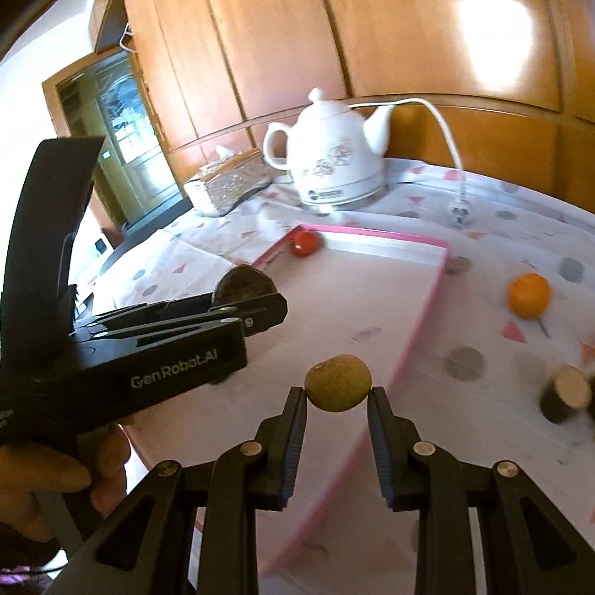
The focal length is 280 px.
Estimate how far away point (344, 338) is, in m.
0.231
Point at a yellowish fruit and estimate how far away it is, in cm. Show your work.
Location: (338, 383)
Edge pixels: (328, 359), (349, 409)
Size in the image = sqrt((349 - 328)^2 + (409 - 359)^2) = 54 px
Physical size: about 2.3 cm
Depth = focal length * physical size / size in the image = 280 * 2.3 / 54 = 11.9 cm
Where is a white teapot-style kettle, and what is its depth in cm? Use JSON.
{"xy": [336, 149], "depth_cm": 33.9}
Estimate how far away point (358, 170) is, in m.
0.364
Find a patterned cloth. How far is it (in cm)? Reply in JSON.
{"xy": [478, 368], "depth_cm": 18.6}
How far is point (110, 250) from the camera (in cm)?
149.6
